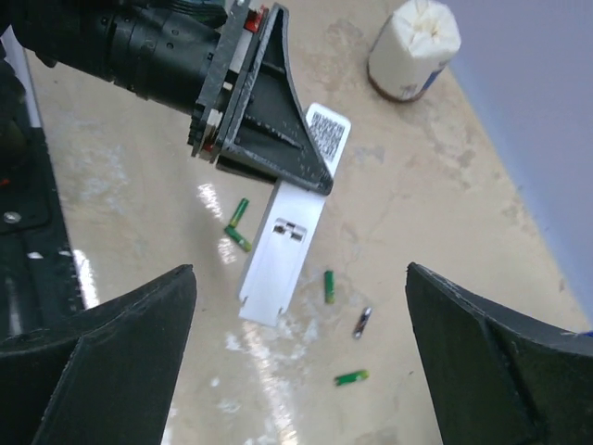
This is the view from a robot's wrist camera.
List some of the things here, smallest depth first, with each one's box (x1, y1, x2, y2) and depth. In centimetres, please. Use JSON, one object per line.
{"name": "green battery", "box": [334, 370, 369, 387], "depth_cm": 45.9}
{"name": "green battery", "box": [224, 226, 252, 252], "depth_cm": 47.0}
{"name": "green battery", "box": [324, 270, 335, 304], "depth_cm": 48.6}
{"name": "green battery", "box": [229, 198, 249, 228], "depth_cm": 48.8}
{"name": "white cylindrical container", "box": [368, 0, 461, 101], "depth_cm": 53.6}

